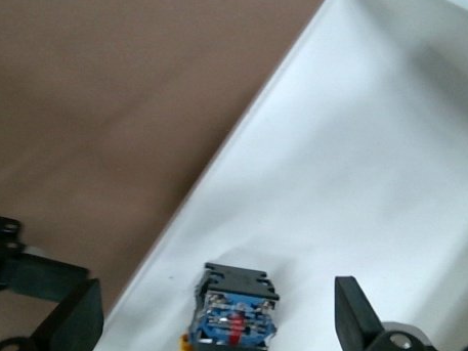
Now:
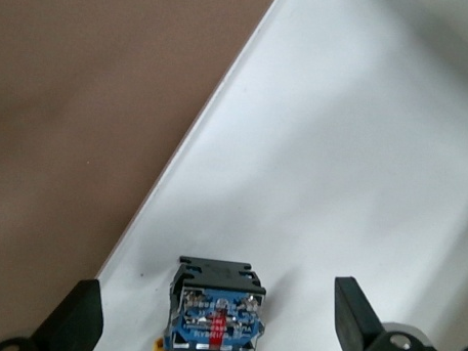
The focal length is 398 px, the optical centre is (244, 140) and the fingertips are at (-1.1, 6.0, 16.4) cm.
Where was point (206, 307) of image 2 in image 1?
[227, 309]
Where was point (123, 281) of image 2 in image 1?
[154, 282]
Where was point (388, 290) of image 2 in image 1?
[397, 291]
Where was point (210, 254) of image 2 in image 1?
[232, 262]
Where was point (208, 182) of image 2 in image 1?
[232, 198]
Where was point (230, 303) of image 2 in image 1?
[248, 306]
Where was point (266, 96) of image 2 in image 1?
[287, 125]
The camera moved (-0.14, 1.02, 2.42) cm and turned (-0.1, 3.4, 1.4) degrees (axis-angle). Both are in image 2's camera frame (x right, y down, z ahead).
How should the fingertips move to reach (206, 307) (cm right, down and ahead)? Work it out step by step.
Match in image 1: (227, 309)
Lens distortion: small
With the camera's turn undone = (227, 309) rotated by (0.1, -3.4, -1.4) degrees = (207, 310)
Disparity in y = 310 - 307 = 3 px, too small to triangulate
Depth by eye ~ 15.4 cm
Right of the camera = (x - centre x) * depth / focal length = (206 - 244) * 15.4 / 398 = -1.5 cm
Down from the camera = (y - centre y) * depth / focal length = (307 - 140) * 15.4 / 398 = 6.5 cm
Offset = (right, down, depth) - fingertips = (-1.5, 6.5, 15.4) - (-1.1, 6.0, 16.4) = (-0.4, 0.5, -1.0) cm
Between the fingers? yes
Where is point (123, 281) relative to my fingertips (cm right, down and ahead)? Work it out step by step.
Match in image 1: (154, 282)
Lens distortion: small
With the camera's turn undone = (154, 282) rotated by (0.1, -3.4, -1.4) degrees = (132, 286)
Disparity in x = 132 - 123 = 9 px, too small to triangulate
Depth by eye ~ 16.6 cm
Right of the camera = (x - centre x) * depth / focal length = (123 - 244) * 16.6 / 398 = -5.0 cm
Down from the camera = (y - centre y) * depth / focal length = (281 - 140) * 16.6 / 398 = 5.9 cm
Offset = (right, down, depth) - fingertips = (-5.0, 5.9, 16.6) - (-1.1, 6.0, 16.4) = (-3.9, -0.1, 0.2) cm
Between the fingers? maybe
